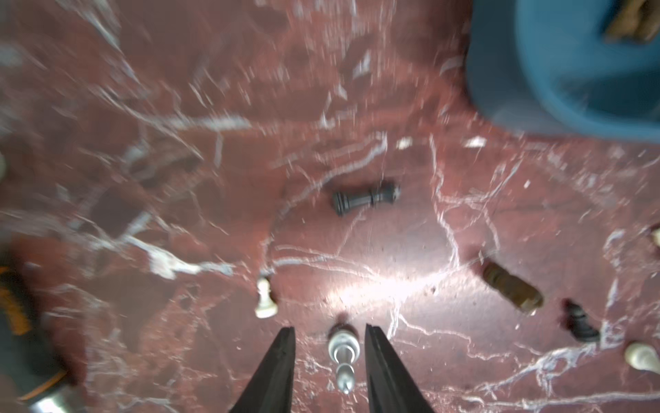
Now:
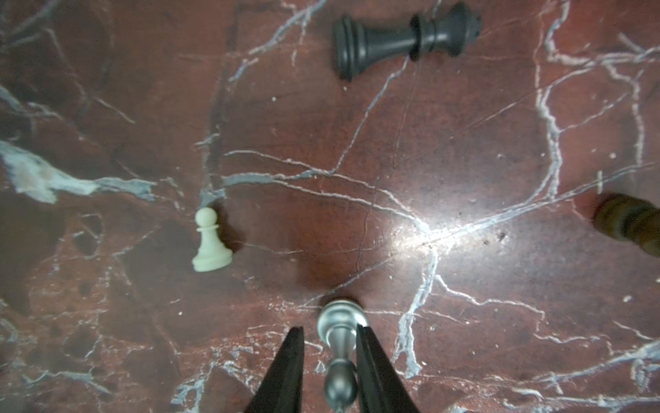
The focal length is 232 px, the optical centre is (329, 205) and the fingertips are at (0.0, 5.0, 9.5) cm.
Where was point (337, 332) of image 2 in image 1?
[341, 350]
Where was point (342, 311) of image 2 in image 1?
[344, 337]
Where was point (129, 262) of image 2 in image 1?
[211, 314]
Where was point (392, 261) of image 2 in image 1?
[372, 307]
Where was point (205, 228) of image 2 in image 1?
[262, 291]
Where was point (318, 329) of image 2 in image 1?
[329, 352]
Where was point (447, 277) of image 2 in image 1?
[406, 316]
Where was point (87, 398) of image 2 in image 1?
out of view
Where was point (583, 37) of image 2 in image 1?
[453, 191]
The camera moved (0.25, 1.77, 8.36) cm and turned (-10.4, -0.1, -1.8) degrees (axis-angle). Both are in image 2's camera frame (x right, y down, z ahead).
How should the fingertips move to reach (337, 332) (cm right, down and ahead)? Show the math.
Match in image 1: (341, 350)
Lens distortion: small, but non-square pixels can throw off triangulation
Depth ≈ 10.4 cm
Right of the camera ≈ 0.3 cm
Down from the camera ≈ 5.4 cm
Offset = (right, down, depth) − fingertips = (0.3, 5.4, 10.4) − (0.0, 5.0, 9.5) = (0.3, 0.4, 0.9) cm
Between the fingers? maybe
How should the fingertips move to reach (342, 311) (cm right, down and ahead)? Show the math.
Match in image 1: (344, 337)
Lens distortion: small, but non-square pixels can throw off triangulation
Depth ≈ 10.8 cm
Right of the camera ≈ 0.6 cm
Down from the camera ≈ 4.7 cm
Offset = (right, down, depth) − fingertips = (0.6, 4.7, 10.8) − (0.0, 5.0, 9.5) = (0.6, -0.3, 1.3) cm
Between the fingers? maybe
